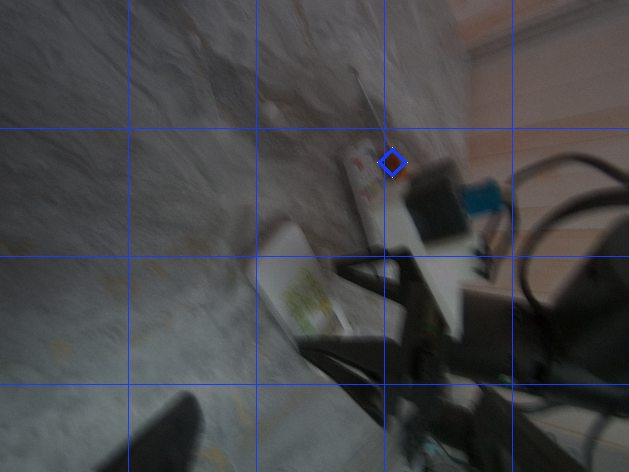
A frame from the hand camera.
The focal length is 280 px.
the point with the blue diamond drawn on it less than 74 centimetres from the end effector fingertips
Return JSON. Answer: {"value": true}
